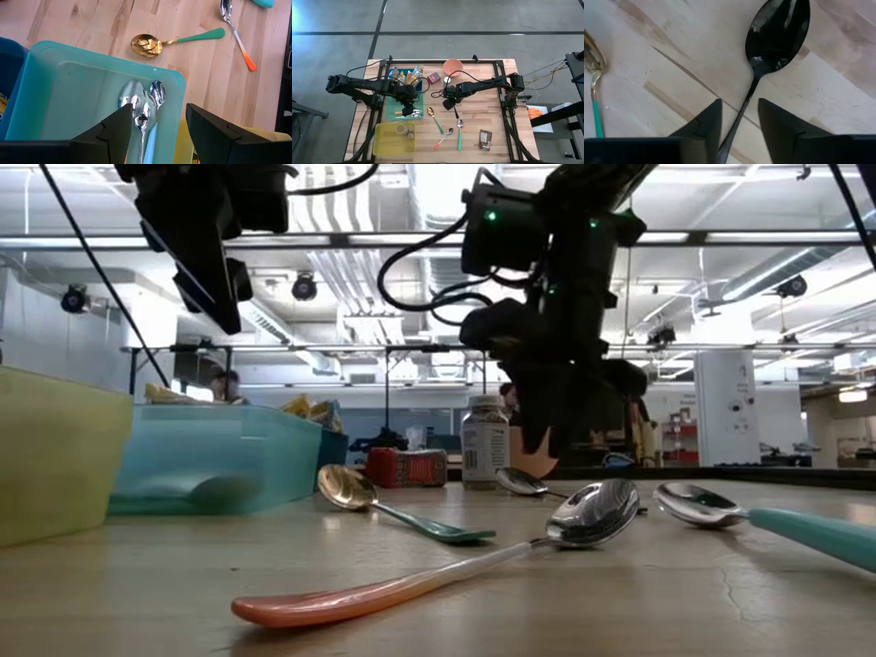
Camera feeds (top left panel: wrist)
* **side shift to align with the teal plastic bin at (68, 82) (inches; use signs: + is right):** -5.1
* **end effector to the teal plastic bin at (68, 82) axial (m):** 0.111
